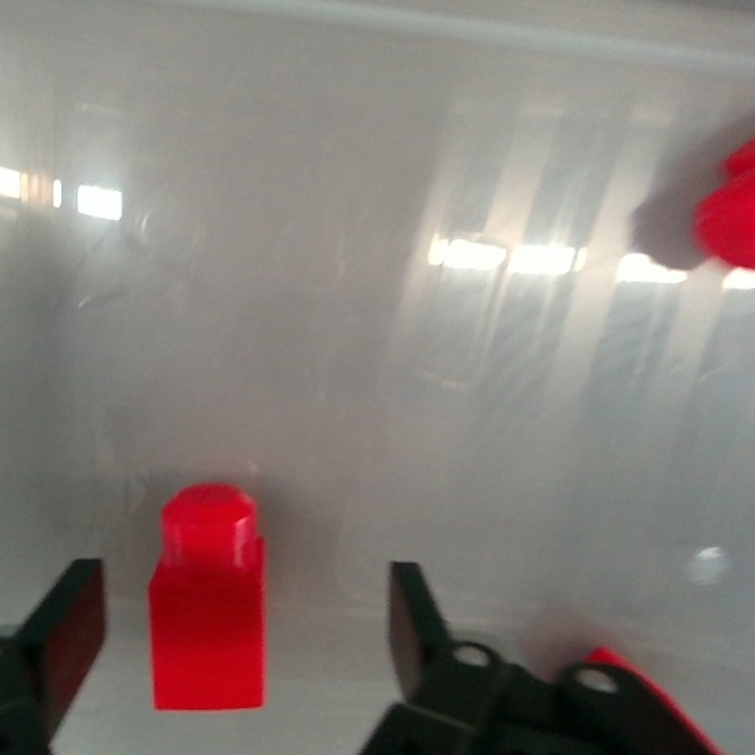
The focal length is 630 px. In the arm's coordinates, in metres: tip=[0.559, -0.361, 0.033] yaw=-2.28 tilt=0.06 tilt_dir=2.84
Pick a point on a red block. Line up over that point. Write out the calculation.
Red block: pixel (207, 618)
Where the gripper would land: (245, 610)
Offset right in the picture ≈ -0.010 m
Offset up in the picture ≈ -0.001 m
Picture right, in the arm's axes = (cos(yaw), sin(yaw)) = (cos(-2.28), sin(-2.28)) = (-0.651, -0.759)
Picture up, in the arm's axes = (-sin(yaw), cos(yaw)) = (0.759, -0.651)
Move = offset right × picture right + offset up × picture up = -0.010 × (-0.651, -0.759) + (-0.001) × (0.759, -0.651) = (0.006, 0.008) m
Goal = tip + move = (0.559, -0.361) + (0.006, 0.008) = (0.565, -0.353) m
Length of the move = √(0.006² + 0.008²) = 0.010 m
Lined up to begin with (within 0.02 m)? 0.010 < 0.02, so yes
